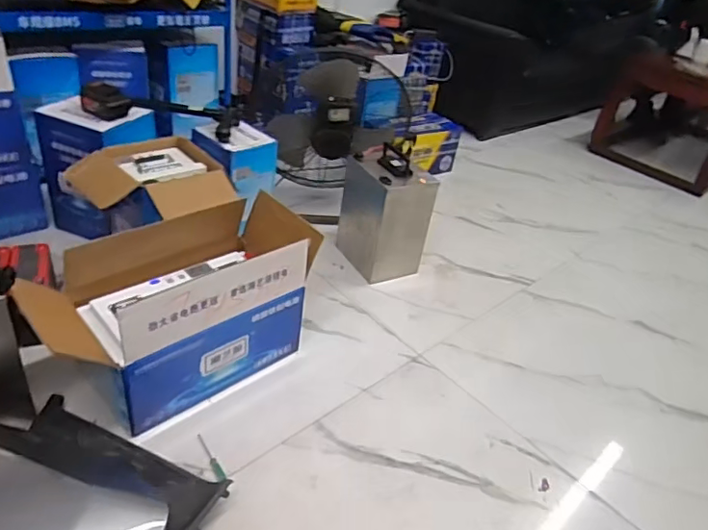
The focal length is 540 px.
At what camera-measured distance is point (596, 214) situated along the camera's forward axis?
201.7cm

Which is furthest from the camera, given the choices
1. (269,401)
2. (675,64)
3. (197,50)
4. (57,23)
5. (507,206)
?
(675,64)

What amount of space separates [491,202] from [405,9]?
41.89 inches

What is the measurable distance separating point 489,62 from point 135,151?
1646 millimetres

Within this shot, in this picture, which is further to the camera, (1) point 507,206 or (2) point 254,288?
(1) point 507,206

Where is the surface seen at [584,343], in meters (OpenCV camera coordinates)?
(0.641, 0.220, 1.490)

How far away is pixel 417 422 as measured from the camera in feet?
3.99

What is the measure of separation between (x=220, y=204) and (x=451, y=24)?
1.67 metres

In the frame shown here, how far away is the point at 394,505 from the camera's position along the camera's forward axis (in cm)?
103.4

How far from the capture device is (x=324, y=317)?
4.584 feet

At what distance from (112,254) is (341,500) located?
67.4 centimetres

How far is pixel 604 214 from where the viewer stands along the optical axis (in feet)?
6.62

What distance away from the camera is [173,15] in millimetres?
1726

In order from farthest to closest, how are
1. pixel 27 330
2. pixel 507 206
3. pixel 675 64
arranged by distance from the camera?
pixel 675 64 > pixel 507 206 > pixel 27 330

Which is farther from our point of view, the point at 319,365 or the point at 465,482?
the point at 319,365

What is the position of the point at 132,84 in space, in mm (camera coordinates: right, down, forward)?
(-730, -598, 1784)

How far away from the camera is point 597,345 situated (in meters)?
1.48

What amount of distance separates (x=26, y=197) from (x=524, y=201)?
1.72 meters

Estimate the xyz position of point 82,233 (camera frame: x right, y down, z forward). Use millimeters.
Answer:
(-767, -90, 1539)

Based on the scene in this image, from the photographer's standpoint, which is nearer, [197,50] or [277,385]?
[277,385]

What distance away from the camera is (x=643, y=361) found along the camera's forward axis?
1.40m

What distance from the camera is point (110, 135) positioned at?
1.39 meters

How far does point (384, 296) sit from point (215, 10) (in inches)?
45.15
